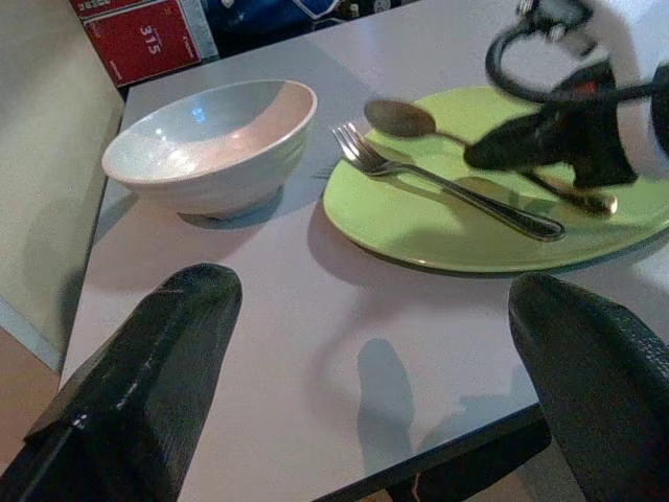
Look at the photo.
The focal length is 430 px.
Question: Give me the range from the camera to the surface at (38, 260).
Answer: I'd say 0.323 meters.

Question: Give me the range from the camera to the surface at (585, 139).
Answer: I'd say 0.203 meters.

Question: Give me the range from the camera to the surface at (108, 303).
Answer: I'd say 0.261 meters.

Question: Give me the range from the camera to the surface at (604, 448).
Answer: I'd say 0.068 meters.

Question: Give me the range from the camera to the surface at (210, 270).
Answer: I'd say 0.090 meters.

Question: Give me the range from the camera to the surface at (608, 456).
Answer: I'd say 0.067 meters.

